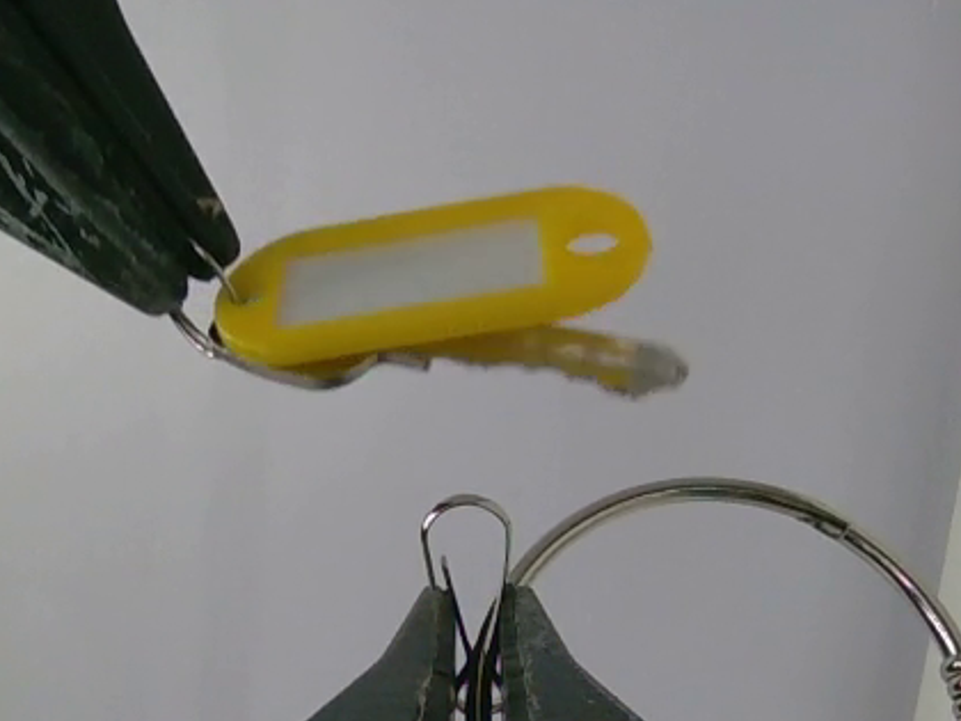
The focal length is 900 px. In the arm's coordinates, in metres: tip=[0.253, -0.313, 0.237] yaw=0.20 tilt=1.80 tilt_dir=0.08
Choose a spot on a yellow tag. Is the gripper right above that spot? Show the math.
Yellow tag: at (550, 255)
Spot straight below the gripper: right of the picture
Offset right in the picture ≈ -0.014 m
Offset up in the picture ≈ -0.072 m
Picture right, in the arm's axes = (cos(yaw), sin(yaw)) = (cos(0.20), sin(0.20)) = (0.980, 0.199)
Picture up, in the arm's axes = (-sin(yaw), cos(yaw)) = (-0.199, 0.980)
Move = offset right × picture right + offset up × picture up = -0.014 × (0.980, 0.199) + (-0.072) × (-0.199, 0.980) = (0.001, -0.073) m
Target = tip + move = (0.253, -0.313) + (0.001, -0.073) = (0.254, -0.386) m
Length of the move = √(0.001² + (-0.073)²) = 0.073 m
Lined up (within 0.02 m)? 0.073 ≥ 0.02, so no
